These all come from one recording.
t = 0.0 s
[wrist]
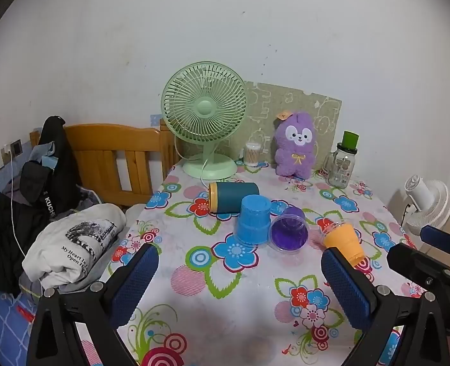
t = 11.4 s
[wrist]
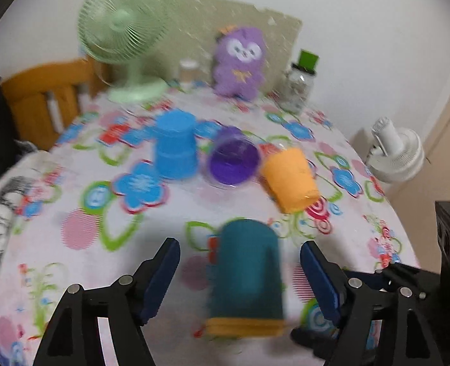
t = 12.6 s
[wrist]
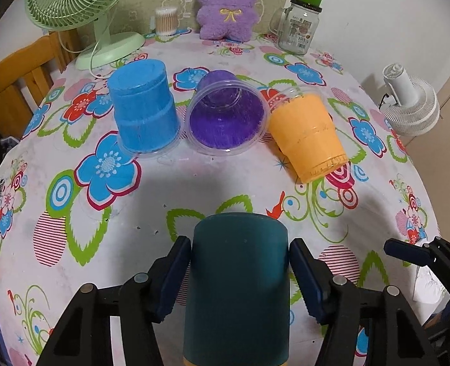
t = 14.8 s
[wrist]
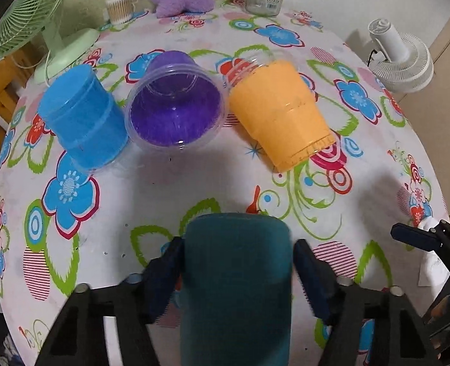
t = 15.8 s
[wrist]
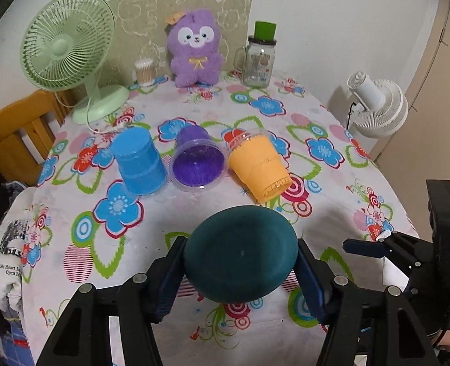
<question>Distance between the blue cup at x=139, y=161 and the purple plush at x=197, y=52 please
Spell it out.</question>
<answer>thirty-five centimetres</answer>
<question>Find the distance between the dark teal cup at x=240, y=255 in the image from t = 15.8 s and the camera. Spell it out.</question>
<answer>nine centimetres</answer>
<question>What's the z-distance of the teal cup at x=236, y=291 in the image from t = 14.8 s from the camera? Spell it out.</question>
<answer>nine centimetres</answer>
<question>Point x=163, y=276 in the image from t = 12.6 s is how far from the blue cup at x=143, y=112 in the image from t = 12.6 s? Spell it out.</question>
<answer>thirteen centimetres</answer>
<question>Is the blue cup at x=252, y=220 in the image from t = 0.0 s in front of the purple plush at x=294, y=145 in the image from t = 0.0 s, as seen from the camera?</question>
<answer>yes</answer>
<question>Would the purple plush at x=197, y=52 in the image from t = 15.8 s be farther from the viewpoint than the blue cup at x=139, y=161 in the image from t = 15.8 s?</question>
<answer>yes</answer>
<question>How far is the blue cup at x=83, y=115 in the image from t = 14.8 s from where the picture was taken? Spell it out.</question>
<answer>eleven centimetres</answer>
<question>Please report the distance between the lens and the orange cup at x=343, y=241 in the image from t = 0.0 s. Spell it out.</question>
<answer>twenty-nine centimetres</answer>
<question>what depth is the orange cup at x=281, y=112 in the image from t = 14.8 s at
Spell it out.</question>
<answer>twelve centimetres</answer>
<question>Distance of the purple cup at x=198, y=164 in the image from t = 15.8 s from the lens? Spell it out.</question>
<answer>twenty-nine centimetres</answer>
